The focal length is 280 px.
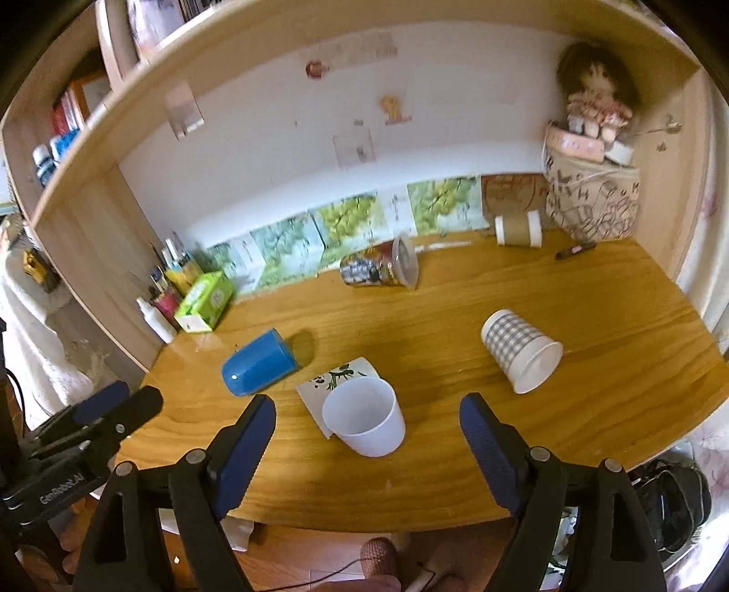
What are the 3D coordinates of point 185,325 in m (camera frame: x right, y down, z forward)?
(-0.394, 0.011, 0.514)

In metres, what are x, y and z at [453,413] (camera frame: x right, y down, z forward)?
(0.095, 0.104, 0.292)

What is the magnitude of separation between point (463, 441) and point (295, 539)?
92.5 centimetres

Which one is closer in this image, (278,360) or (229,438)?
(229,438)

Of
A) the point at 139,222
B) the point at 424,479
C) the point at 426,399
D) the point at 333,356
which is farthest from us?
the point at 139,222

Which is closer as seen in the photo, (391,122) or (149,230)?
(391,122)

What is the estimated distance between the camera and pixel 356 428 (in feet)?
0.873

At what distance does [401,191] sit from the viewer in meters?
0.518

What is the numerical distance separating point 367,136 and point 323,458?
52.1 centimetres

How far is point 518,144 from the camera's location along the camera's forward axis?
16.51 inches

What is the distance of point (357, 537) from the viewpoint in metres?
0.752

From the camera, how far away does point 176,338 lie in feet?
1.795

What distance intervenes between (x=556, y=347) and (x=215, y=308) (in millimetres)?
589

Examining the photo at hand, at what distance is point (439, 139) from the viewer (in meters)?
0.434

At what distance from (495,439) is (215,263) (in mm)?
726

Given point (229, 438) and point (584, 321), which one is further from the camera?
point (584, 321)

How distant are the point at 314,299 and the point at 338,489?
12.77 inches

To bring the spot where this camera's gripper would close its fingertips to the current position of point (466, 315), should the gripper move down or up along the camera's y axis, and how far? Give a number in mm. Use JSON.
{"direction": "up", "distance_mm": 44}

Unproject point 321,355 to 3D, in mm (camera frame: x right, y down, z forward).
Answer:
(-67, 51, 401)

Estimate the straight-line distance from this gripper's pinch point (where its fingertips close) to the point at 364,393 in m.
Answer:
0.131

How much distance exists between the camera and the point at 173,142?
39.7cm

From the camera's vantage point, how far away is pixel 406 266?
16.52 inches

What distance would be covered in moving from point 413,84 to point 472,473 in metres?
0.582

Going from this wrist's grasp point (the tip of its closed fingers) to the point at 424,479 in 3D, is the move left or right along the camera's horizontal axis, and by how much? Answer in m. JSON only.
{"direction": "right", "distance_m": 0.056}

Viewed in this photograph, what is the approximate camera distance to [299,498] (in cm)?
26.4

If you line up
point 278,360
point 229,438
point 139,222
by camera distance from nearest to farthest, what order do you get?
point 229,438
point 278,360
point 139,222

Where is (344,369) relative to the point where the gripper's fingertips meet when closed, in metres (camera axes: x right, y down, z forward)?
(-0.028, 0.017, 0.175)
